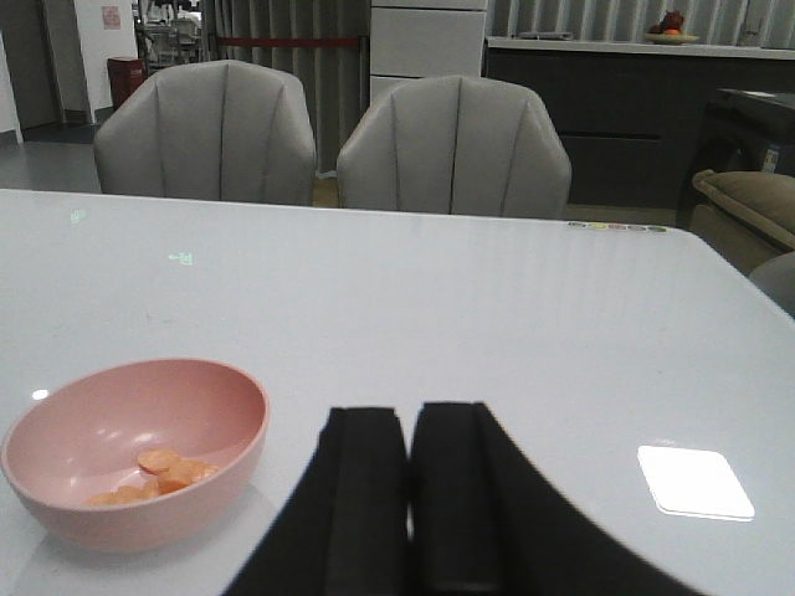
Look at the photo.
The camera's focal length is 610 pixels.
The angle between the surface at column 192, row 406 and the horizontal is 59 deg.
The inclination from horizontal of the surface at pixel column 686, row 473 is 0 deg.
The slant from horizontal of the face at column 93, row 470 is 31 deg.
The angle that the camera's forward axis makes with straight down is 65 deg.
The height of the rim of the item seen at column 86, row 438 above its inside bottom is 0.048 metres.
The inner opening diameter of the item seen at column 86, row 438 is 0.132 metres.
